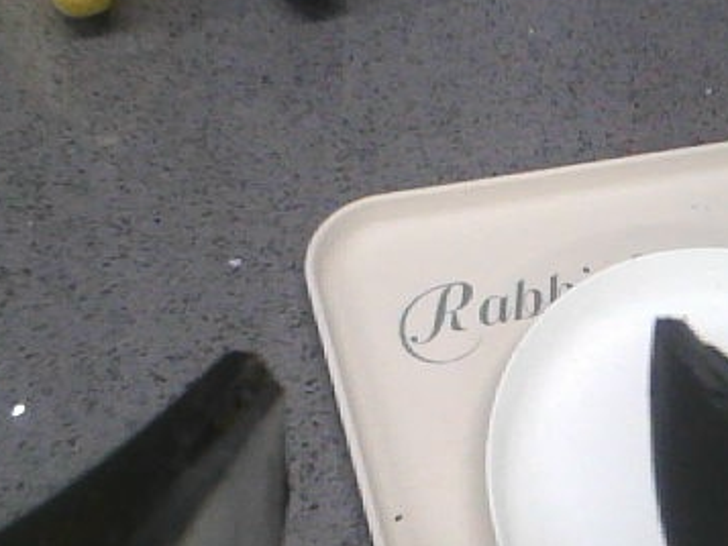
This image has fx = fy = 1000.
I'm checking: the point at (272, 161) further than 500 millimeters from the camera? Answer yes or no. no
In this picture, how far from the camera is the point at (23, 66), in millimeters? Roughly 424 millimeters.
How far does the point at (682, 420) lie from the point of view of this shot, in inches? About 4 inches from the camera.
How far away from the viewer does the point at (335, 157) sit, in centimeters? Roughly 40 centimeters.
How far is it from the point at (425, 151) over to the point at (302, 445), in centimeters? Looks like 14 centimeters.
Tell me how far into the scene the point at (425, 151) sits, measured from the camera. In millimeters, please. Approximately 404 millimeters.
